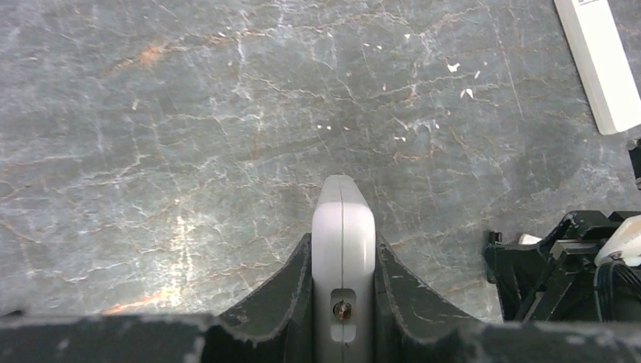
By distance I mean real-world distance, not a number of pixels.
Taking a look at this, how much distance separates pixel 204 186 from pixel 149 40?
0.356ft

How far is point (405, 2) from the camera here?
1.051 feet

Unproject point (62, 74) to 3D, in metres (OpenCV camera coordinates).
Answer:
(-0.171, -0.071, 0.278)

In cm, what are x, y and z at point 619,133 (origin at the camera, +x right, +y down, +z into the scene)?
(27.9, -4.5, 34.9)

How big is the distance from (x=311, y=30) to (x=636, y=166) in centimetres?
23.0

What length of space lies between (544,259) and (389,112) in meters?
0.155

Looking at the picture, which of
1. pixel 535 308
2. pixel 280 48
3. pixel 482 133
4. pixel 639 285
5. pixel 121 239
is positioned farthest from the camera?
pixel 482 133

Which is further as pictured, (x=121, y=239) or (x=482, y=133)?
(x=482, y=133)

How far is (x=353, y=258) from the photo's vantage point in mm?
98

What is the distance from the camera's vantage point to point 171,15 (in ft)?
0.954

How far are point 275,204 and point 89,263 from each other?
12.9cm

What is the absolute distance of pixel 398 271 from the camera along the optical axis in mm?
103

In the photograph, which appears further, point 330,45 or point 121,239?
point 330,45

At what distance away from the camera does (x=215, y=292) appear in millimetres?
285

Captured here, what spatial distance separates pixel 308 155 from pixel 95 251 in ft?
0.521

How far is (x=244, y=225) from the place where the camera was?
0.954 ft

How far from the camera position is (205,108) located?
291 mm

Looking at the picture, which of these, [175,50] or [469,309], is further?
[469,309]

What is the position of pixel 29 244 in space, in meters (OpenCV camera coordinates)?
(-0.188, 0.041, 0.269)

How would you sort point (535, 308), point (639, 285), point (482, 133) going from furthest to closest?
point (482, 133) > point (535, 308) > point (639, 285)

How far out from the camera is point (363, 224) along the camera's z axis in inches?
3.94

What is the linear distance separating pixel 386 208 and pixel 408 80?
10.5 centimetres

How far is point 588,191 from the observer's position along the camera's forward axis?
0.339 meters
